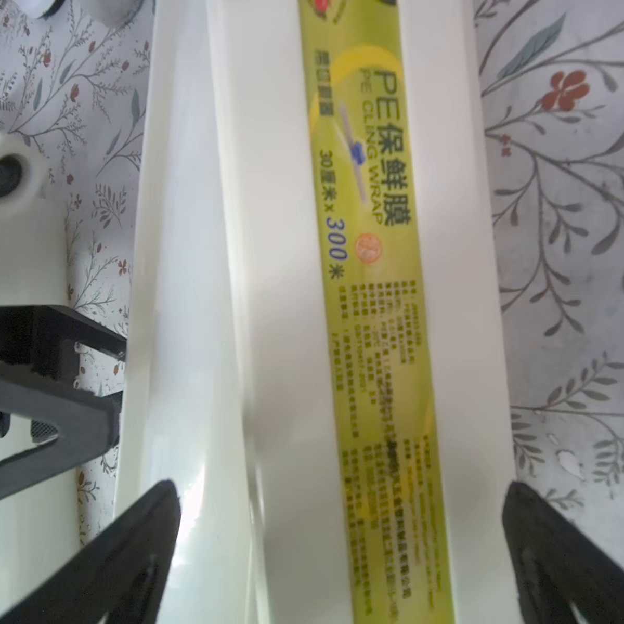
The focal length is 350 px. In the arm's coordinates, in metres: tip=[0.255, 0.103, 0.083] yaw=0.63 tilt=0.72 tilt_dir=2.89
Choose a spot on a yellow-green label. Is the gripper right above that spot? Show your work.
Yellow-green label: pixel (365, 271)
Going straight down, the gripper lands at: (347, 501)
Gap right in the picture ≈ 0.003 m
Gap up in the picture ≈ 0.061 m
Picture right, in the arm's axes = (cos(yaw), sin(yaw)) = (cos(0.63), sin(0.63)) = (0.808, 0.589)
Picture up, in the arm's axes = (-sin(yaw), cos(yaw)) = (-0.589, 0.808)
Move = gap right * picture right + gap up * picture up = 0.003 * (0.808, 0.589) + 0.061 * (-0.589, 0.808) = (-0.034, 0.051) m
Target = tip + move = (0.255, 0.103) + (-0.034, 0.051) = (0.221, 0.154) m
Distance to move = sqrt((-0.034)^2 + 0.051^2) = 0.061 m
Lined up (within 0.02 m)? 0.061 >= 0.02, so no
